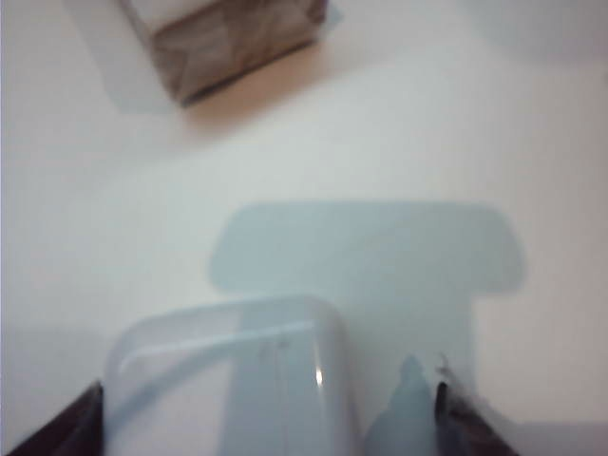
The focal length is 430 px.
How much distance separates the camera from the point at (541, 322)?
Somewhere near 109 mm.
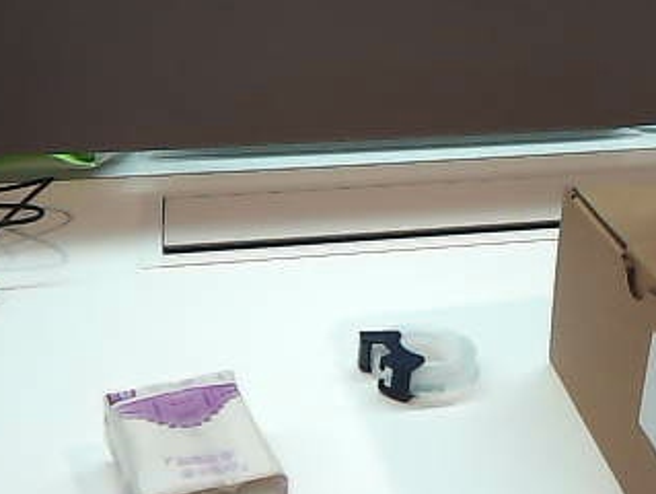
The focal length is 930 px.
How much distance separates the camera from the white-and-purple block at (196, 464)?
Somewhere near 325 mm.
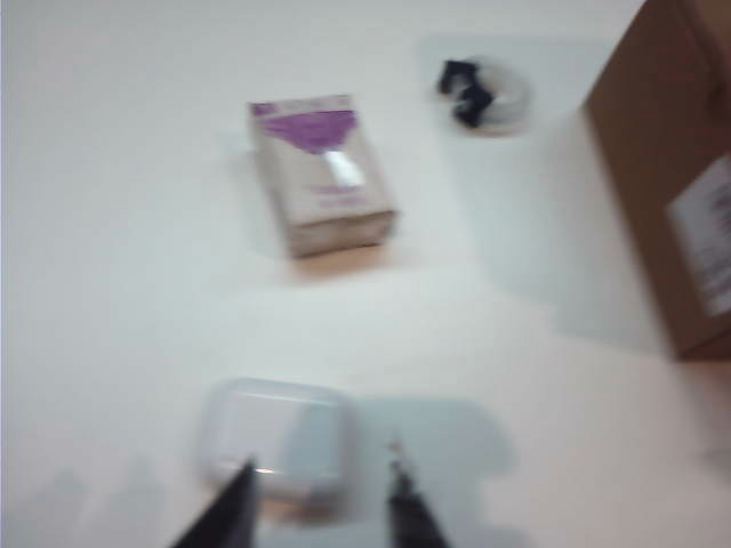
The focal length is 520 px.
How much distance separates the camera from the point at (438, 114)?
Somewhere near 307 mm.
